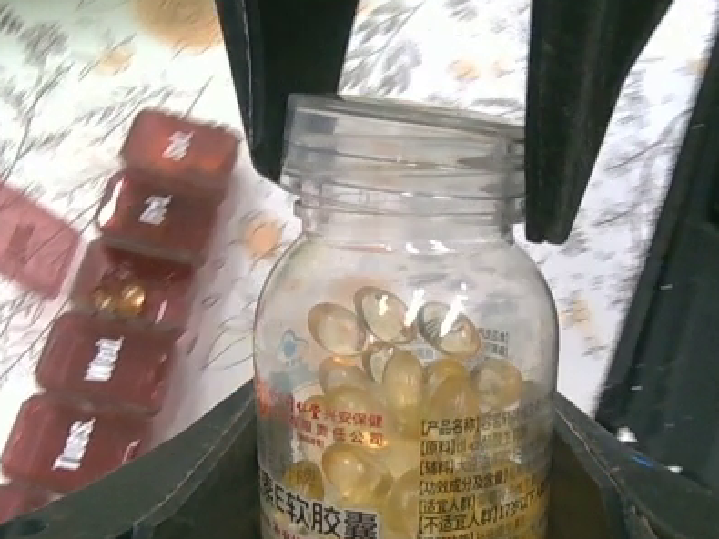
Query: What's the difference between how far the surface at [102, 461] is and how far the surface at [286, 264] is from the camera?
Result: 111 millimeters
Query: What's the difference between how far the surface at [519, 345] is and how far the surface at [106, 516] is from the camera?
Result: 24 millimeters
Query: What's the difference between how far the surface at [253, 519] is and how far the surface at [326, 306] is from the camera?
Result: 20 millimeters
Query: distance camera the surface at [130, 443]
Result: 226 millimeters
